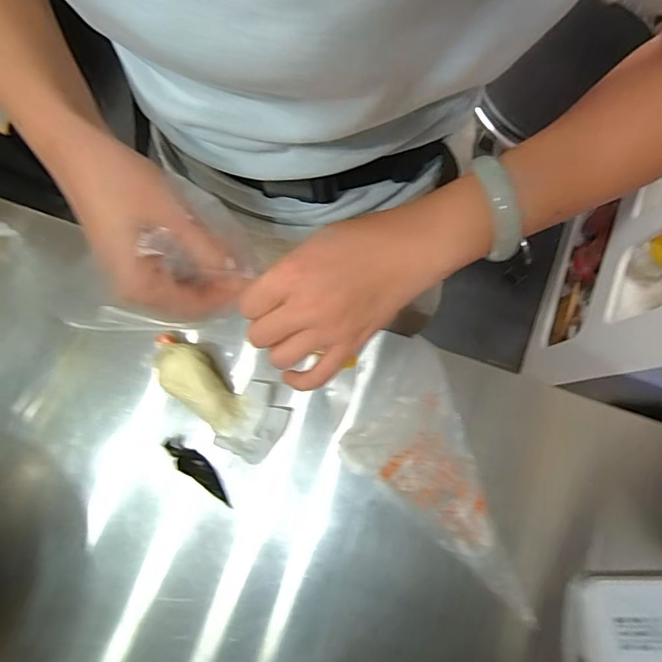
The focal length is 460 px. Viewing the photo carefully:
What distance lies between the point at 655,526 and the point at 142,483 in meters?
1.49

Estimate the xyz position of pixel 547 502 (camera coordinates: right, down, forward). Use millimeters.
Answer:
(469, 372, 1002)

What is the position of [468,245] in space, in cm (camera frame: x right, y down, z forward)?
(8.0, -5.0, 26.7)

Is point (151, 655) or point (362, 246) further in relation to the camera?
point (151, 655)

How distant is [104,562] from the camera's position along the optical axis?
58.73 inches

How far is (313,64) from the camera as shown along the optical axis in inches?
7.63

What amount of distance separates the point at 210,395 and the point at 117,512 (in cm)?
134.2

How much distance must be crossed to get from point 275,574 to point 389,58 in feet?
5.64

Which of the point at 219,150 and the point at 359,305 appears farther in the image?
the point at 219,150

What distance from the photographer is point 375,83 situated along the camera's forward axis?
202mm

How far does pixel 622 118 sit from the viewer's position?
0.823ft

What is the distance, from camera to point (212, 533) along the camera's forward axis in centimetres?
202.5

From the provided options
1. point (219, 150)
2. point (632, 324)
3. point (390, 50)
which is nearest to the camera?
point (390, 50)

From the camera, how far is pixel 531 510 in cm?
102.6

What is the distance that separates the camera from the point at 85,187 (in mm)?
237

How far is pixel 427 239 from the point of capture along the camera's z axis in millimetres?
263

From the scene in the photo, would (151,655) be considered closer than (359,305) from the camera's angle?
No

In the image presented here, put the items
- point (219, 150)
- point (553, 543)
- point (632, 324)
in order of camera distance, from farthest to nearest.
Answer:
point (553, 543) → point (632, 324) → point (219, 150)

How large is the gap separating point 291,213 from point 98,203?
15.3cm

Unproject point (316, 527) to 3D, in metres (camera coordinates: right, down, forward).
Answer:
(-0.050, 0.666, 1.566)

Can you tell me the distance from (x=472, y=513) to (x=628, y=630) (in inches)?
6.39

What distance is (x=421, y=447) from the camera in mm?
463

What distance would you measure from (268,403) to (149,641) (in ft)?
5.73
